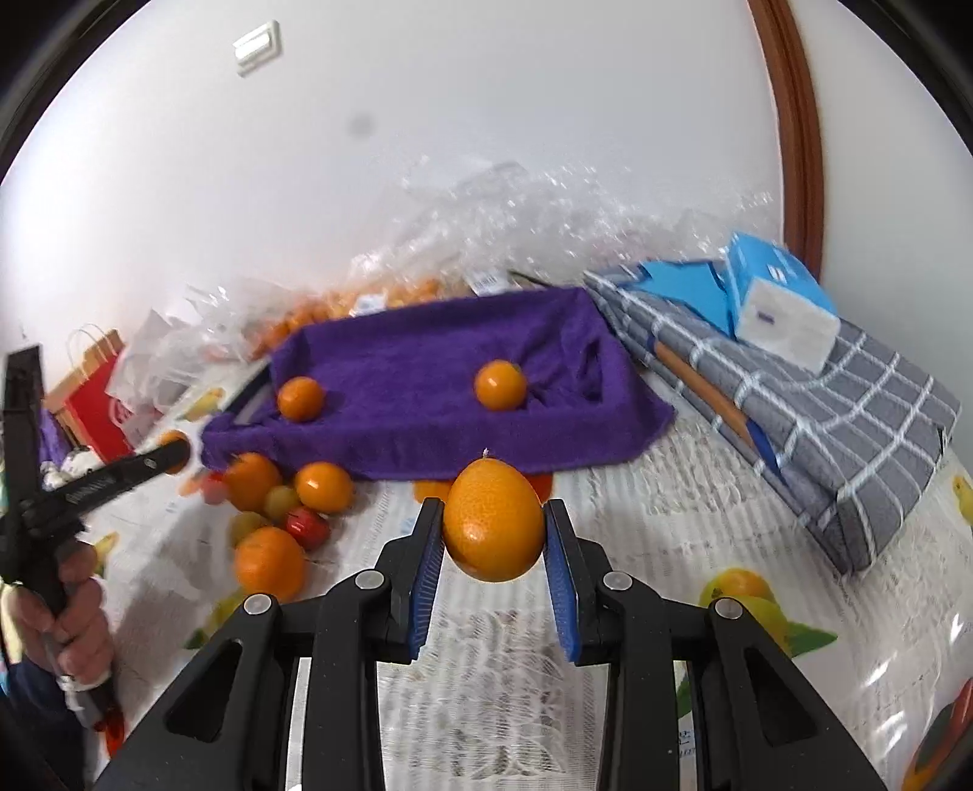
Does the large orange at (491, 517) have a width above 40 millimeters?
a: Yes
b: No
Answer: b
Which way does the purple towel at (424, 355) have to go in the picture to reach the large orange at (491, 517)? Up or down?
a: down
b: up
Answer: a
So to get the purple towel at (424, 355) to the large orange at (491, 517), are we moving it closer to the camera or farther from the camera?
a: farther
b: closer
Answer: b
